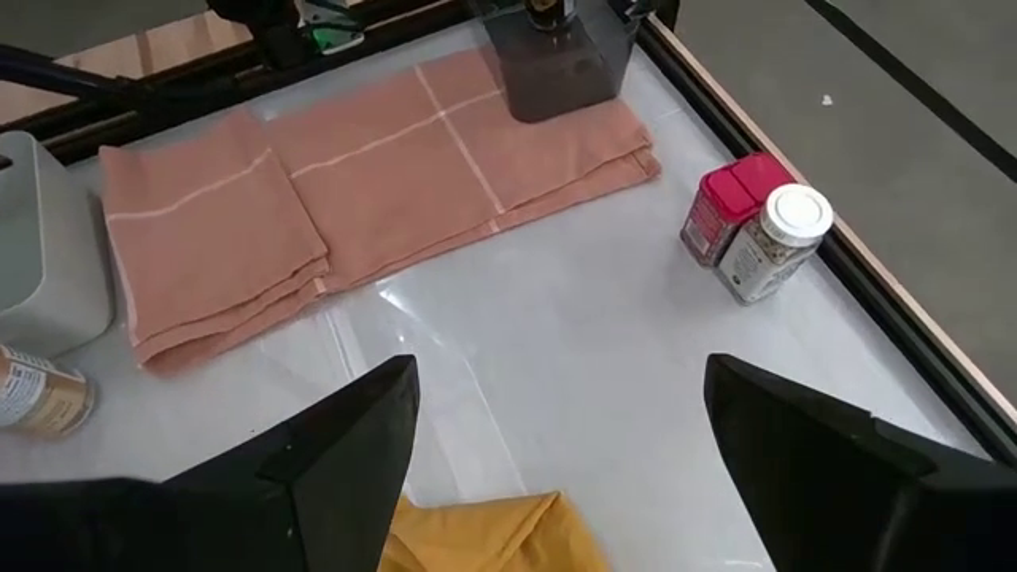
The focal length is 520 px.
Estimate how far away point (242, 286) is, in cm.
46.3
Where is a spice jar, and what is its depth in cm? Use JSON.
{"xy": [774, 243], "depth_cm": 36.6}
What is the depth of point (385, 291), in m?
0.467
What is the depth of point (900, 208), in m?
1.502
